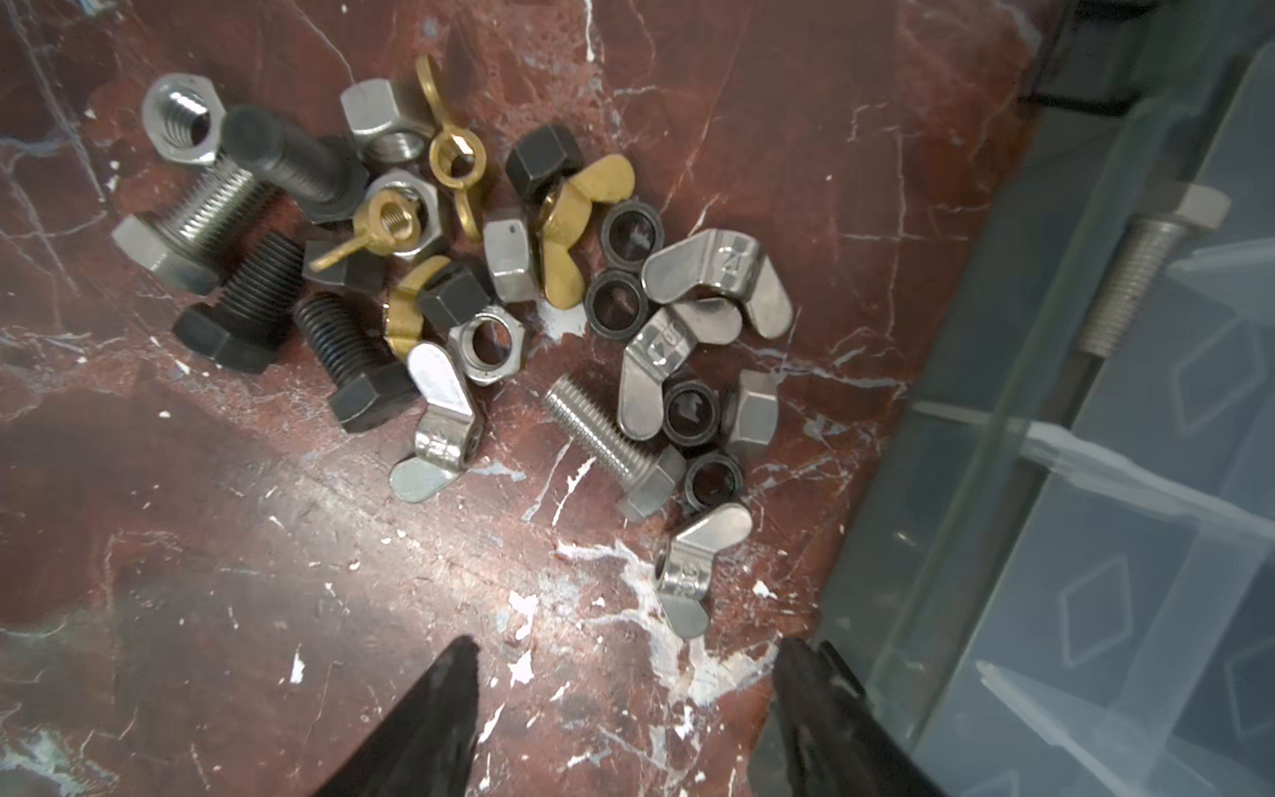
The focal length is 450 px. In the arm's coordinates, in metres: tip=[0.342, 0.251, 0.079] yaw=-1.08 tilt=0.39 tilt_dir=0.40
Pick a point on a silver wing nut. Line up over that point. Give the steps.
Silver wing nut: at (689, 566)
Going straight down, the gripper lands at: (621, 532)
Offset right in the image ~ 0.022 m
Offset up in the image ~ -0.005 m
Image right, in the arm's axes = (cos(yaw), sin(yaw)) = (cos(-1.08), sin(-1.08)) = (0.471, -0.882)
Image up, in the arm's axes = (-sin(yaw), cos(yaw)) = (0.882, 0.471)
Move = offset right * image right + offset up * image up = 0.022 * (0.471, -0.882) + (-0.005) * (0.882, 0.471) = (0.006, -0.022) m
Goal = tip + move = (0.342, 0.251) + (0.006, -0.022) = (0.348, 0.229) m
Length of the move = sqrt(0.006**2 + (-0.022)**2) = 0.023 m
Lined up already (within 0.02 m)? 0.023 >= 0.02, so no
